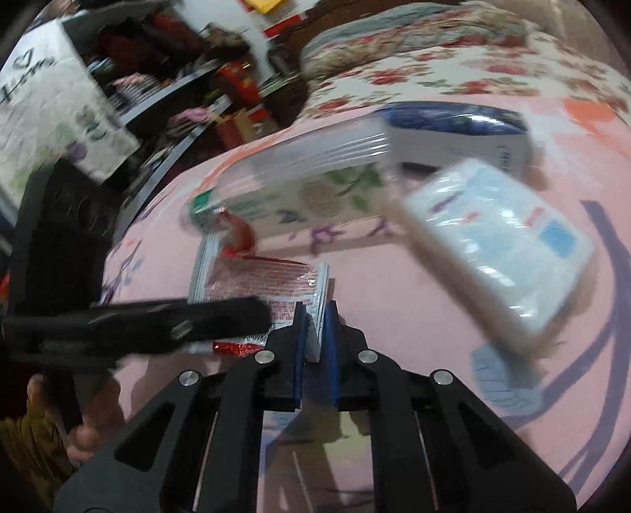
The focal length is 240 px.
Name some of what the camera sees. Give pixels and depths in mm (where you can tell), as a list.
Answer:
- white bag (51,111)
- pink bedsheet (394,316): 115 mm

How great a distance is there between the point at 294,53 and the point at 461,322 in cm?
225.8

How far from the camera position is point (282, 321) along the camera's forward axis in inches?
5.12

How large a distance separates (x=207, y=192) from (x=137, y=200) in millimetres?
1004

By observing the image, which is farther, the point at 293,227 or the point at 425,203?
the point at 293,227

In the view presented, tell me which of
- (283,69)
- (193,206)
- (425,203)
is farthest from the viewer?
(283,69)

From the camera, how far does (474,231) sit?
85 millimetres

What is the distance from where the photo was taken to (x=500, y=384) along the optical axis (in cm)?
7.0

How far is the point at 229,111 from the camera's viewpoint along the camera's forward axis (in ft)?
5.258

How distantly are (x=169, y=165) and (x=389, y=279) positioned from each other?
52.66 inches

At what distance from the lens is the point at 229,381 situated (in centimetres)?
6.3

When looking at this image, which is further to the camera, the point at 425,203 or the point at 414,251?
the point at 414,251

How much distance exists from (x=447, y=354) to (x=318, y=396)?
0.065 m

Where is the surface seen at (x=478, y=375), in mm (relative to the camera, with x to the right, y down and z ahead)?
(71, 53, 78)

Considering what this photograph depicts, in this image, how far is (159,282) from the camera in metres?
0.247

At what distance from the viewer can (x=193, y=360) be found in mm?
151

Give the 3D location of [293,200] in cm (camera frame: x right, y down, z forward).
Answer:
(-1.4, -3.2, 14.6)

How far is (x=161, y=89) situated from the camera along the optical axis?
3.478 ft
